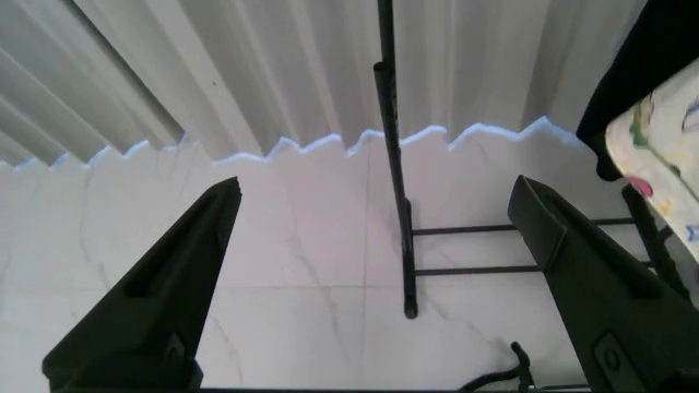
**Is the distance from the camera to the point at (622, 34) smaller than the distance from the camera to the point at (501, 159)?**
Yes.

**Where along the depth axis is the point at (488, 325), counting from the camera?**
102.9 centimetres.

**When you look at this photo, can you tell me which of the two, the point at (376, 228) or the point at (468, 340), is positioned farther away from the camera that took it?**
The point at (376, 228).

**From the camera, how far is the point at (514, 308)?**
104.3 centimetres.

**the depth at the point at (244, 43)?**
113.3 centimetres.

